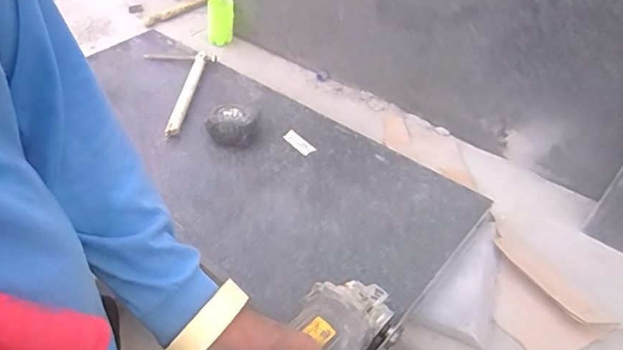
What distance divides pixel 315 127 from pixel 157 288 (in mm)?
504

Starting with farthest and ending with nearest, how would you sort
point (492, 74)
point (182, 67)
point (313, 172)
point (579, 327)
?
point (182, 67) > point (492, 74) > point (313, 172) > point (579, 327)

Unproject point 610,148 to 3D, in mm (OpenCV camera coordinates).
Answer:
(421, -41, 830)

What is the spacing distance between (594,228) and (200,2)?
961 millimetres

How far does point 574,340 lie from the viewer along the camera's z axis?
65.9 centimetres

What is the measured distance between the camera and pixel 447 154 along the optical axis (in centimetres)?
91.3

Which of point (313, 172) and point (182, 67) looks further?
point (182, 67)

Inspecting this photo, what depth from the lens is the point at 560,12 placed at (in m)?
0.77

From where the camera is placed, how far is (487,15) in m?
0.83

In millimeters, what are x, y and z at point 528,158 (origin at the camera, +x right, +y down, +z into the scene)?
(340, -30, 902)

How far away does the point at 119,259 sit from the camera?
38.3 centimetres

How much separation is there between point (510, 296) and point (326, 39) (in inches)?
22.46

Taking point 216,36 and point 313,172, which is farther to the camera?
point 216,36

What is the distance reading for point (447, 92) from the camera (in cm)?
92.4

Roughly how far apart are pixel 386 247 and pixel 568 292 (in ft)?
0.72

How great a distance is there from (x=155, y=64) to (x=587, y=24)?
708 millimetres

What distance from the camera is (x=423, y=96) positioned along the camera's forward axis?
95.3cm

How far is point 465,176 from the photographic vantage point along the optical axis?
84.9cm

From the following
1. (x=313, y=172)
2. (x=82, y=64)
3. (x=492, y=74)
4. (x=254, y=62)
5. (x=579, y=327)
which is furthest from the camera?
(x=254, y=62)

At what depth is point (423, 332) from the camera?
650 millimetres

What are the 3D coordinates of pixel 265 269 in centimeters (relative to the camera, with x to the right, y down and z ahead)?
(-6.2, 11.6, 63.4)

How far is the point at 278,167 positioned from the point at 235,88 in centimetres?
23.3

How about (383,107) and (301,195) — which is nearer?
(301,195)
